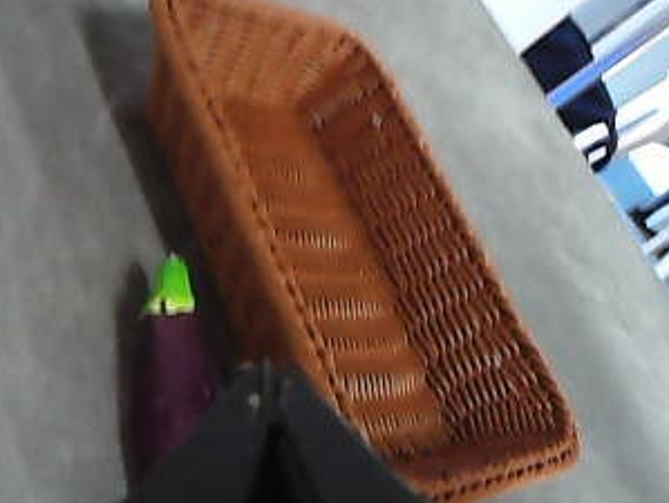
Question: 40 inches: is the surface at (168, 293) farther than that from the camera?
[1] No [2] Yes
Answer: [1]

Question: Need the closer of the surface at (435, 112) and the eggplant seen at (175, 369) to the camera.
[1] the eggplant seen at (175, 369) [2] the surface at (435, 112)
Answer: [1]

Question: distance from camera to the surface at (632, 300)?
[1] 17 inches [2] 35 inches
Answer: [2]

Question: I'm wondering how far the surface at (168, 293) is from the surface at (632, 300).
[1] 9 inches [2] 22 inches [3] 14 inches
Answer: [2]

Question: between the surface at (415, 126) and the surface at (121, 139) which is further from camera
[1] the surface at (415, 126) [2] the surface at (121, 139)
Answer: [1]

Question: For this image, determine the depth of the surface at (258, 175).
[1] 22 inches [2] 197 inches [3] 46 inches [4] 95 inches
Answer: [1]

